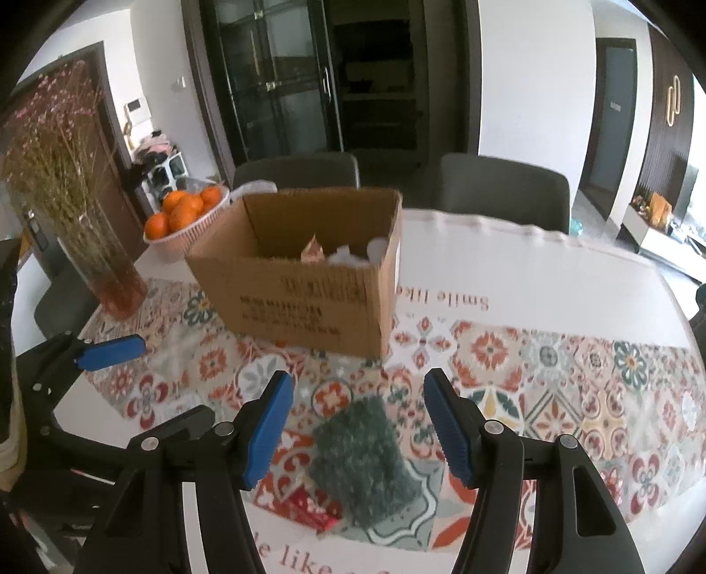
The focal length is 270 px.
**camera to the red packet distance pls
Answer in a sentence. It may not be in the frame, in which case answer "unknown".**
The depth is 8.0 inches.

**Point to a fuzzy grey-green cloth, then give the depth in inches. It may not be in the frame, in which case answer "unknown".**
(x=362, y=455), 9.1 inches

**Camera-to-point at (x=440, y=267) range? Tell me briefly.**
17.0 inches.

